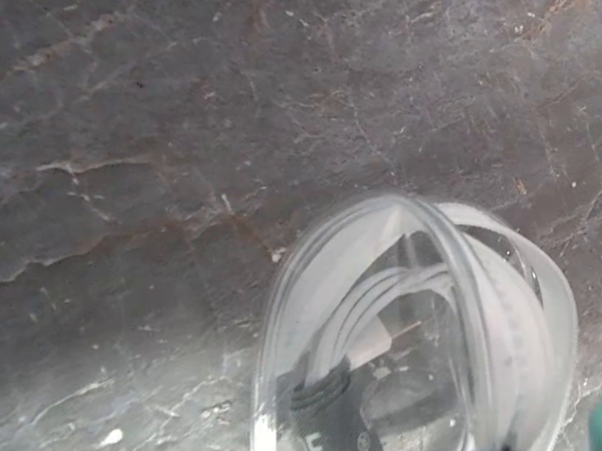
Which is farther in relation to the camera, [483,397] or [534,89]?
[534,89]

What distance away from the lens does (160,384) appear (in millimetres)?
171

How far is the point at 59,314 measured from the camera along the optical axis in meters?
0.17

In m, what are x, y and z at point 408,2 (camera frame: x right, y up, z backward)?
(0.035, 0.069, -0.176)

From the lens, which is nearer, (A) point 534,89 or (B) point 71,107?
(B) point 71,107

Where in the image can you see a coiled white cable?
(371, 314)

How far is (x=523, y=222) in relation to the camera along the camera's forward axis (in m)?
0.19

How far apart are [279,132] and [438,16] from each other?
0.211ft

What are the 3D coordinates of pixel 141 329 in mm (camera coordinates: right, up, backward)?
(-38, -25, -170)

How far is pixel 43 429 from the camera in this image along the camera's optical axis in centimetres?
16.8

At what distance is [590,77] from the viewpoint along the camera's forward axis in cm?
18.9

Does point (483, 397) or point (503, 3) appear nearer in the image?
point (483, 397)

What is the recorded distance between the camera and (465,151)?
18.2 cm

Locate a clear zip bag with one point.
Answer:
(277, 297)

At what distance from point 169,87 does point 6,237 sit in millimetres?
51

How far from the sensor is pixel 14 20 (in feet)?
0.53

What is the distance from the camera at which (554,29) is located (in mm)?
185

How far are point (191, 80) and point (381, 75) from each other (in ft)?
0.18
